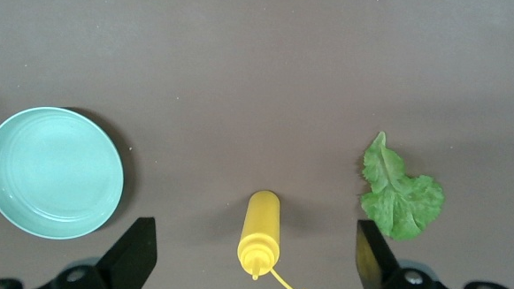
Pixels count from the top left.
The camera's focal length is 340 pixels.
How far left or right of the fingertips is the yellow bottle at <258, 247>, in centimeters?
1.2 cm left

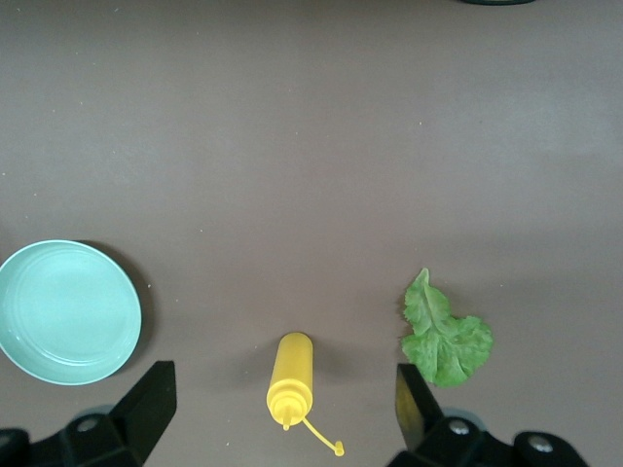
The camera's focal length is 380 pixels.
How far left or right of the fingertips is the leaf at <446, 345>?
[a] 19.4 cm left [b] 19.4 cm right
[b] 19.4 cm right

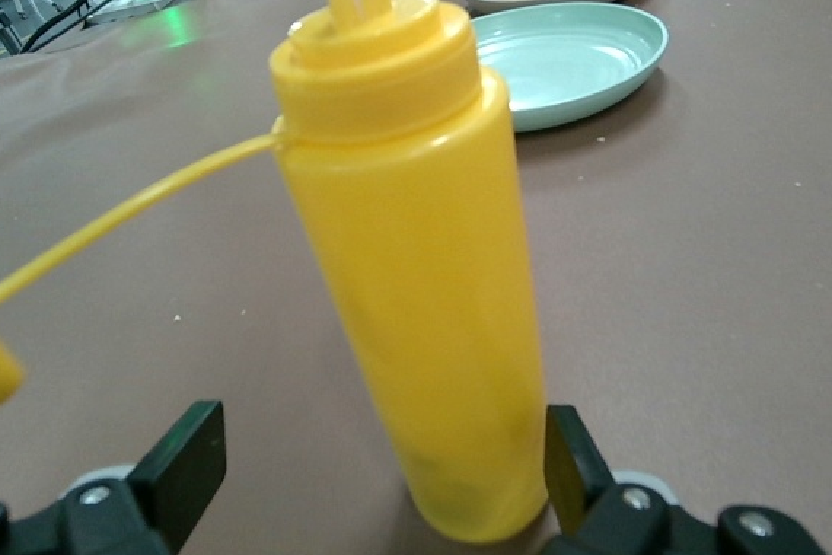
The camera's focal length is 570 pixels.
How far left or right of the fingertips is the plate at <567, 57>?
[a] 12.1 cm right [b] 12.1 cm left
[a] 12.1 cm right

